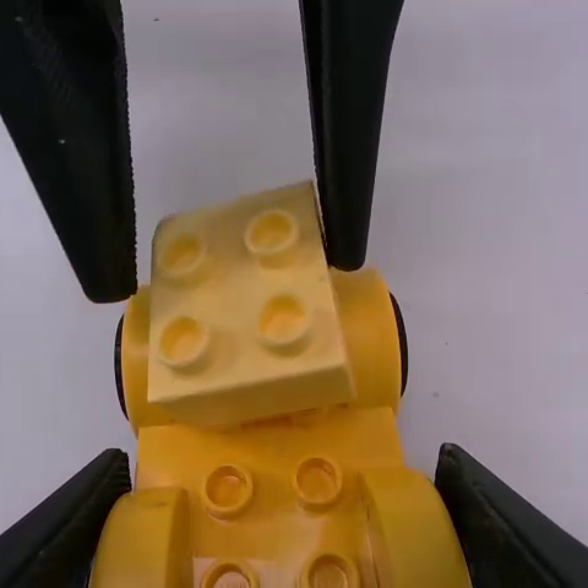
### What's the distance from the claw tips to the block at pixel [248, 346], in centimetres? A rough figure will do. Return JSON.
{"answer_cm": 3}

